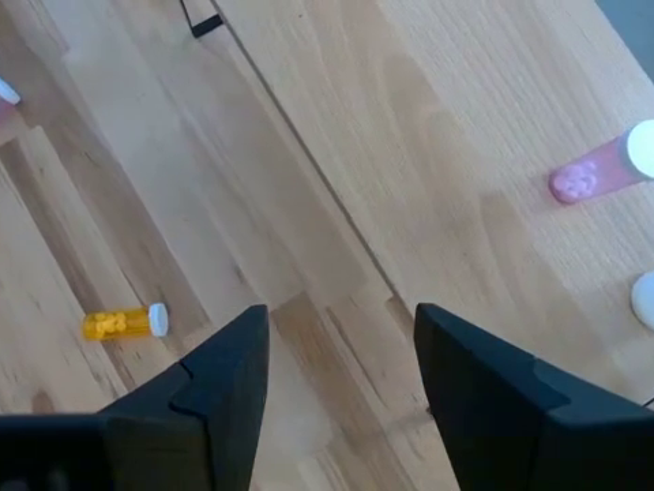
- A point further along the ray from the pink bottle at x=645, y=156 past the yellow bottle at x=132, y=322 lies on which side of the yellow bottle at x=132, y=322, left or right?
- left
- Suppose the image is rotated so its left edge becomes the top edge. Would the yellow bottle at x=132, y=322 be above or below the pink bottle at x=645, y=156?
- above
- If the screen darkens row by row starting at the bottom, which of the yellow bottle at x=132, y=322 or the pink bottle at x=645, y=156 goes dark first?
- the yellow bottle
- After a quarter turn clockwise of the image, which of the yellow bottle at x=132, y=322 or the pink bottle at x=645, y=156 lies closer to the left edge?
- the yellow bottle
